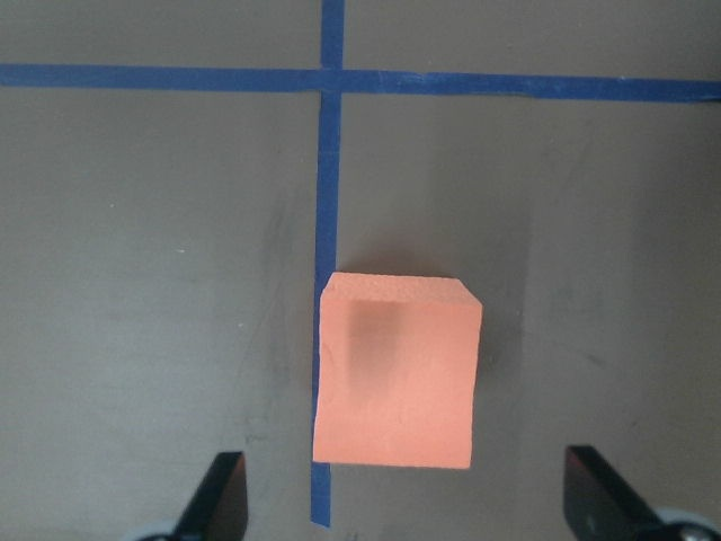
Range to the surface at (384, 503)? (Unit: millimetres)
~262 mm.
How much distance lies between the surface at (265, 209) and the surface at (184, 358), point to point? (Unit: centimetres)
~8.3 cm.
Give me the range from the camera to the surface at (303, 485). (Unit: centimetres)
~26.1 cm.
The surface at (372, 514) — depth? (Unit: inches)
~10.3 in.
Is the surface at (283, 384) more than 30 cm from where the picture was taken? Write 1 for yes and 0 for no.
0
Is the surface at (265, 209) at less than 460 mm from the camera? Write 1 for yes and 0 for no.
1
